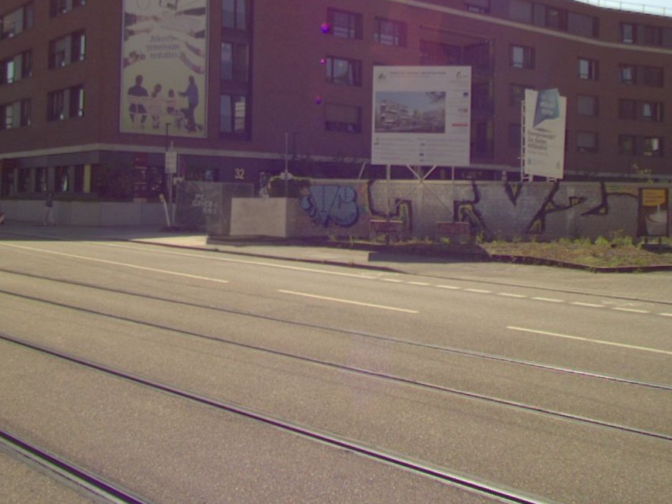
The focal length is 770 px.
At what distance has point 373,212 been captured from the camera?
82.5 ft

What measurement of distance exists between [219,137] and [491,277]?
2788 cm

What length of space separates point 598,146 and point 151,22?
128 feet

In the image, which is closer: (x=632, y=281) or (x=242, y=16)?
(x=632, y=281)

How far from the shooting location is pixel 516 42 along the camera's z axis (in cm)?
5670

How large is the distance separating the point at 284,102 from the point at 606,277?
3075 centimetres

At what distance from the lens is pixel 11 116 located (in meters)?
48.0

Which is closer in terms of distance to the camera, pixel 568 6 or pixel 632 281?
pixel 632 281

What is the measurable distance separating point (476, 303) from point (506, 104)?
154ft

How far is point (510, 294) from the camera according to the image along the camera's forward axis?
14.0 m

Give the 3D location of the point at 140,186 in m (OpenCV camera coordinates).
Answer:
(-9.72, -3.13, 37.76)

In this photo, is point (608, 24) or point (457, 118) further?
point (608, 24)

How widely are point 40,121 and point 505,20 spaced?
33.4 metres

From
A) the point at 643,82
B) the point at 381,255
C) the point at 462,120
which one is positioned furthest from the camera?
the point at 643,82

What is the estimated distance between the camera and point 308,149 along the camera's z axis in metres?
45.8

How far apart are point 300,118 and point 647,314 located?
3536 centimetres

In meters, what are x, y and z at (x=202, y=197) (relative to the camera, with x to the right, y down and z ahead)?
(-5.64, -2.25, 32.22)

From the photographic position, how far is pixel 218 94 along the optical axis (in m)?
41.9

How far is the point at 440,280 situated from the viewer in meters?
16.5

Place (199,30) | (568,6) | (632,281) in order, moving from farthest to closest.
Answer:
1. (568,6)
2. (199,30)
3. (632,281)

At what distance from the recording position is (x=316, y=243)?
78.8ft

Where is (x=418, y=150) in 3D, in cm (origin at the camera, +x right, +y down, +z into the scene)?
(253, -306, 2369)

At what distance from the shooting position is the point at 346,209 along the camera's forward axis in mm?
25274
